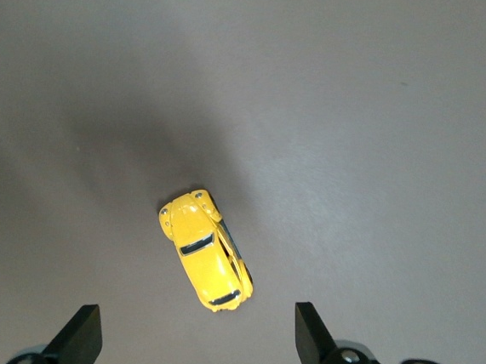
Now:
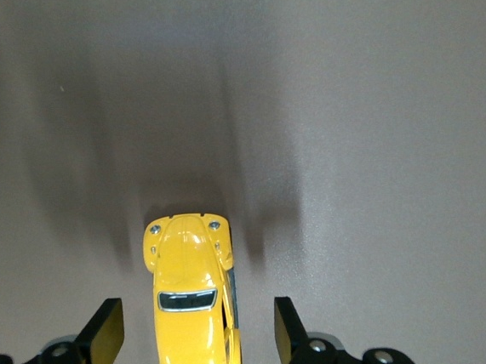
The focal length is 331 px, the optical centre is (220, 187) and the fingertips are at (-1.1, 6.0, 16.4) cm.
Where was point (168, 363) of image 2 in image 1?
[200, 286]
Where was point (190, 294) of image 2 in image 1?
[198, 241]
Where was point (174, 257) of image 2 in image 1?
[181, 223]
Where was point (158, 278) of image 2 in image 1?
[176, 239]
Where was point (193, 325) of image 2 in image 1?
[206, 258]
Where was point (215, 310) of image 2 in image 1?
[216, 244]
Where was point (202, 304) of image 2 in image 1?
[207, 243]
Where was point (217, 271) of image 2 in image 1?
[209, 222]
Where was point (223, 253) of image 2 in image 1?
[210, 211]
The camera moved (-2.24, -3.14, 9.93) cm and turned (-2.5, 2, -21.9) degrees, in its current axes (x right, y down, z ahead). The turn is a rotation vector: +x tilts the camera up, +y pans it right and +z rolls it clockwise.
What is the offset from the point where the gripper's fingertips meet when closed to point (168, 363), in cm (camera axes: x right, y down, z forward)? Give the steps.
In image 1: (200, 286)
Lens distortion: small
Corrected for the turn = (200, 286) rotated by (2.5, -2, 21.9) degrees = (156, 255)
Disparity in y = 255 − 363 = -108 px
Pixels from centre = 255 − 187 = 68 px
Depth = (focal length × move down − pixels from centre × move ahead) ÷ disparity = (331 × (-3.14) − 68 × 9.93) ÷ (-108) = (-1039.34 − 675.24) ÷ (-108) = -1714.58 ÷ (-108) = 15.9 cm
Right of the camera ≈ -2.6 cm
Down from the camera ≈ 8.6 cm
From the fingertips = (right, down, depth) − fingertips = (-2.6, 8.6, 15.9) − (-1.1, 6.0, 16.4) = (-1.5, 2.6, -0.5) cm
If I closed now, would that point be between the fingertips? no
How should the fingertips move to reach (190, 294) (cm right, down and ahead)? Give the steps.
In image 1: (198, 241)
Lens distortion: small
Corrected for the turn = (198, 241) rotated by (2.5, -2, 21.9) degrees = (171, 213)
Disparity in y = 213 − 294 = -81 px
Pixels from centre = 213 − 187 = 26 px
Depth = (focal length × move down − pixels from centre × move ahead) ÷ disparity = (331 × (-3.14) − 26 × 9.93) ÷ (-81) = (-1039.34 − 258.18) ÷ (-81) = -1297.52 ÷ (-81) = 16.0 cm
Right of the camera = (x − centre x) × depth ÷ focal length = (190 − 220) × 16.0 ÷ 331 = -1.5 cm
Down from the camera = (y − centre y) × depth ÷ focal length = (294 − 187) × 16.0 ÷ 331 = 5.2 cm
From the fingertips = (right, down, depth) − fingertips = (-1.5, 5.2, 16.0) − (-1.1, 6.0, 16.4) = (-0.4, -0.8, -0.4) cm
If I closed now, would that point be between the fingertips? yes
